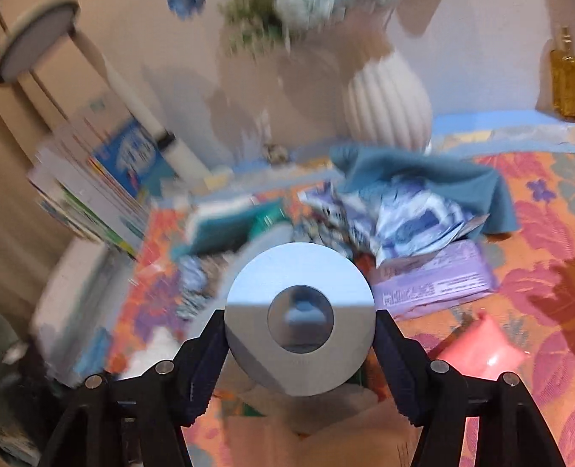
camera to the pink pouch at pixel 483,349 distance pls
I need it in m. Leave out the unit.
0.099

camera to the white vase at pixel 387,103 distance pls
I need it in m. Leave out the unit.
0.202

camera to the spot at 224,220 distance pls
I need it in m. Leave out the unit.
0.212

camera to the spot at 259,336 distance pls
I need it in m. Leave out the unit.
0.103

